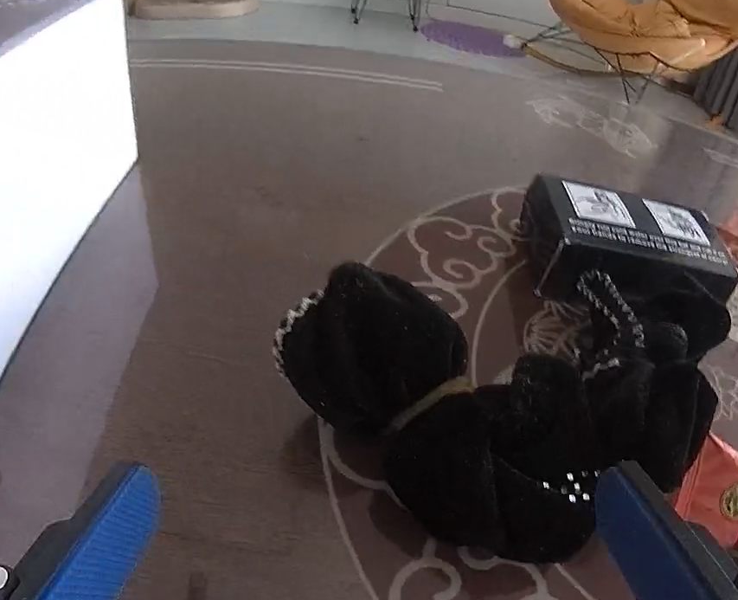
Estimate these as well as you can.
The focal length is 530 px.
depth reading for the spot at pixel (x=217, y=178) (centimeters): 27.5
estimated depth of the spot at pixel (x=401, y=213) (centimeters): 26.9
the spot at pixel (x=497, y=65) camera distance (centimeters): 200.0
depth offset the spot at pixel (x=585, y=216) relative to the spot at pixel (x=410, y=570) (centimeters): 8.4
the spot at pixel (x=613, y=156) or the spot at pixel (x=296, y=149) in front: spot at pixel (x=296, y=149)
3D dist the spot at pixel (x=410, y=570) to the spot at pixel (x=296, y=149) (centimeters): 24.0
